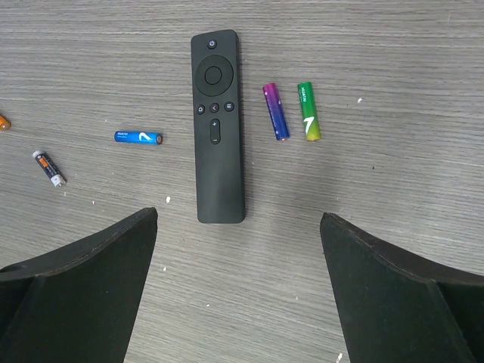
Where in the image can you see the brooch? This image doesn't seem to have a brooch in it.
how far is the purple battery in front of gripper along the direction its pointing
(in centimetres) about 9.9 centimetres
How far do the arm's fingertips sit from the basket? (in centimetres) I'd need a view that shows the basket, and this one doesn't.
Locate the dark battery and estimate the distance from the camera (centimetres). (49, 169), 28.2 centimetres
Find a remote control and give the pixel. (218, 128)
